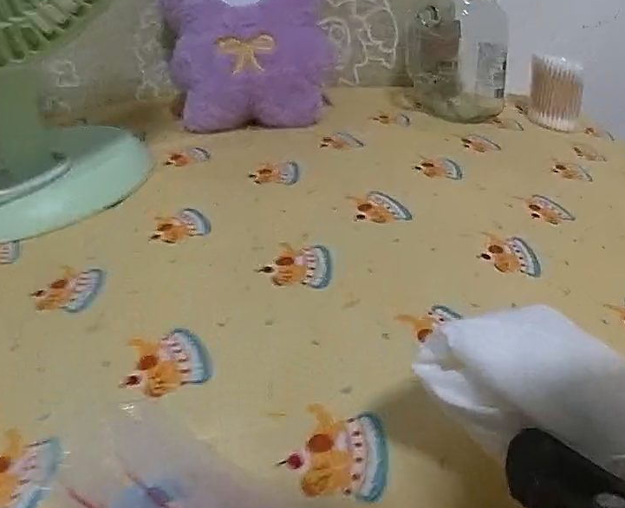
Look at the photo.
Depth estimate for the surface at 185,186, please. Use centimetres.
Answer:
35.3cm or so.
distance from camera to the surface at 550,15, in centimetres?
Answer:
55.6cm or so.
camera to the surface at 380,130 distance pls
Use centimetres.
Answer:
The camera is 44.5cm from the surface at 380,130.
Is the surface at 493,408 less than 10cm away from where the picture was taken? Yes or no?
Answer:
No
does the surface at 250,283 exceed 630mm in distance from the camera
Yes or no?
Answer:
No
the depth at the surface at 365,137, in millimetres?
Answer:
It's roughly 429mm from the lens.
